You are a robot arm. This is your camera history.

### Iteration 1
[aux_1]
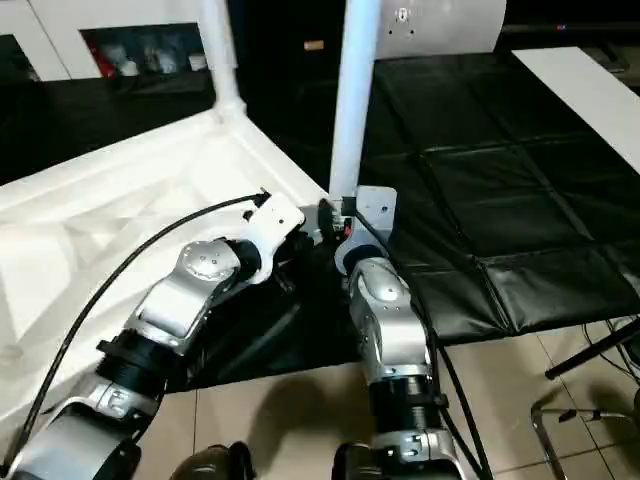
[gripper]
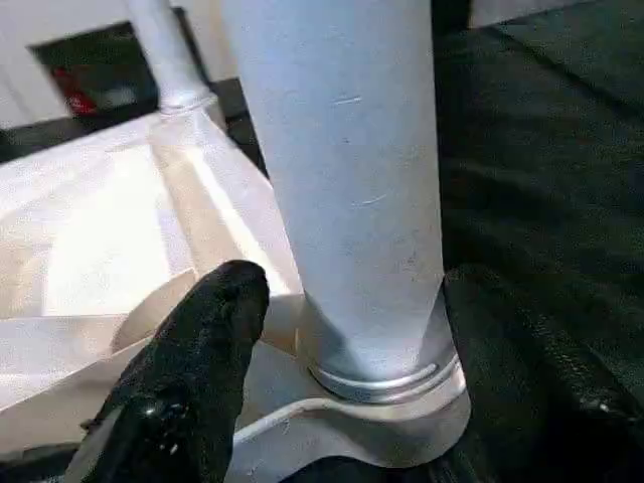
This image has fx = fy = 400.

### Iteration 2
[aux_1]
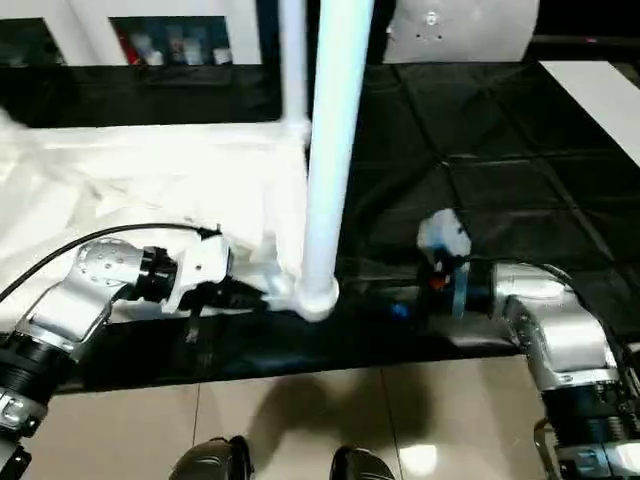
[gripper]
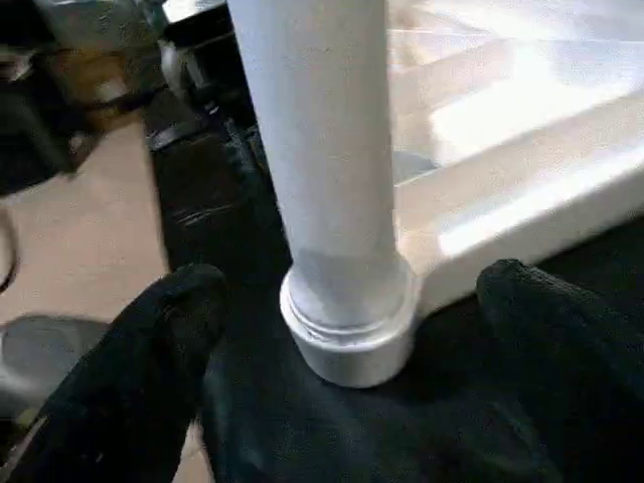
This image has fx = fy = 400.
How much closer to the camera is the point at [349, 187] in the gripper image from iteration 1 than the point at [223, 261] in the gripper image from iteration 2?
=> 6.1 in
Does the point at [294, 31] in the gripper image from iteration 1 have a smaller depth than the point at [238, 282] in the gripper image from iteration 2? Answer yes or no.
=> Yes
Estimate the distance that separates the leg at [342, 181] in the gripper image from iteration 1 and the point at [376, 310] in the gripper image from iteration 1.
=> 1.4 in
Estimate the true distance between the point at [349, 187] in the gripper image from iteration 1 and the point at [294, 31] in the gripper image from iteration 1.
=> 1.2 in
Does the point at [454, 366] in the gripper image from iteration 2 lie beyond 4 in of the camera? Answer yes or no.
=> Yes
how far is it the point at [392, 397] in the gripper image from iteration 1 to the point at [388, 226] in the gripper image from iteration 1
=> 2.1 in
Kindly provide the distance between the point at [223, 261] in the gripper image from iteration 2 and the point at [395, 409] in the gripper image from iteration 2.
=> 5.1 in
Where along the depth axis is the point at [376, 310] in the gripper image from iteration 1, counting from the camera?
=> 3.9 in
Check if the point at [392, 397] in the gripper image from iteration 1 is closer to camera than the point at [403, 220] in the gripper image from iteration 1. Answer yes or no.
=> No
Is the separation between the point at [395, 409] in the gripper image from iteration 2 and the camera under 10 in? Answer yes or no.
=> Yes
